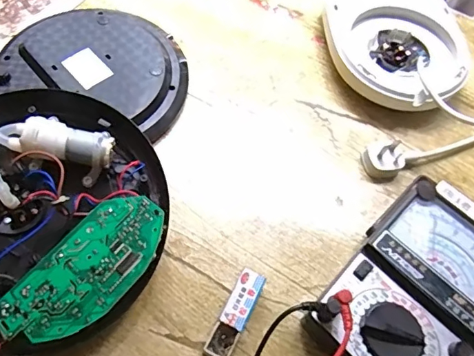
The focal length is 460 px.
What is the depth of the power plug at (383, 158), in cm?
46.0
